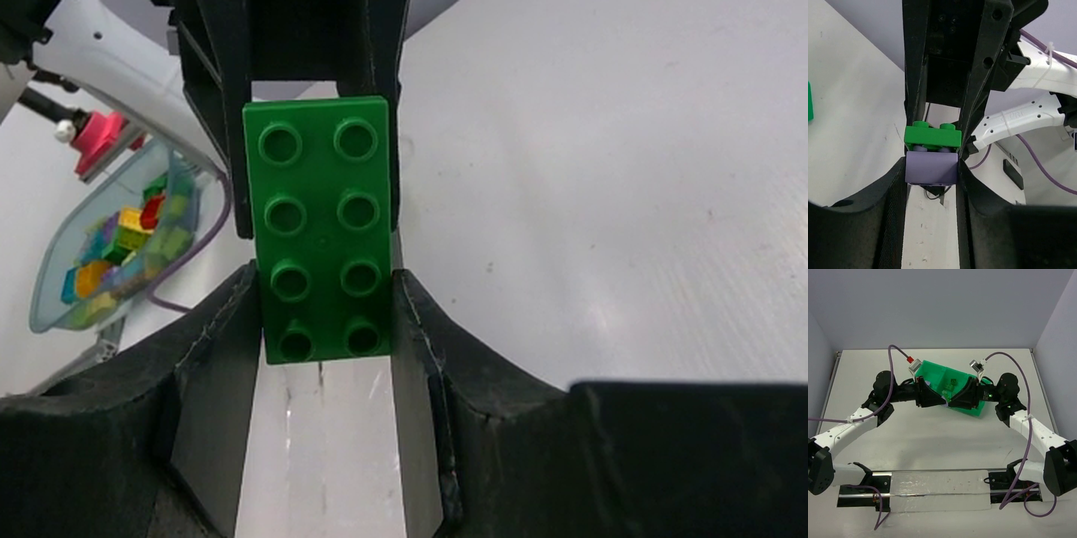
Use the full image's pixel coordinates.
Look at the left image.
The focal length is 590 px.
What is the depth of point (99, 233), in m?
1.028
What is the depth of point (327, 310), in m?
0.136
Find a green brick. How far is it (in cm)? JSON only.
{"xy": [319, 230], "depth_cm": 13.1}
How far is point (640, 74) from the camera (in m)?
0.466
